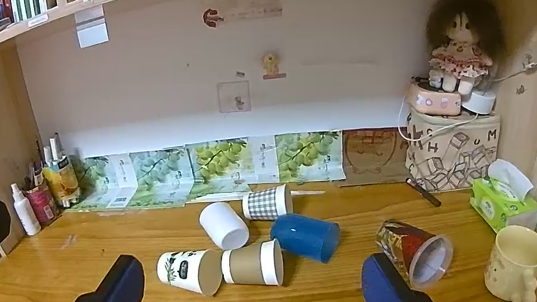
Would the yellow mug at <514, 266> take up less of the picture if it were relocated to the doll at <461, 50>'s position? Answer in JSON.
Answer: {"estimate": "yes"}
Would the lens need a longer focus distance for the yellow mug at <514, 266> than for the doll at <461, 50>? Answer in JSON.
Answer: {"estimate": "no"}
In the camera view, does sliding the green tissue pack at <504, 200> away from the checked cup at <267, 203> mean moving it right or left? Answer in JSON.
Answer: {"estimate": "right"}
Would you be wrong to say the yellow mug at <514, 266> is in neither the centre nor the left of the picture? Answer in JSON.
Answer: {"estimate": "no"}
If you stood opposite the camera facing the lens, which side is the green tissue pack at <504, 200> on, right or left? Answer in JSON.
Answer: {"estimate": "left"}
Would the claim 'the blue cup at <305, 236> sits to the left of the yellow mug at <514, 266> from the camera's view' be a mistake? Answer in JSON.
Answer: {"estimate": "no"}
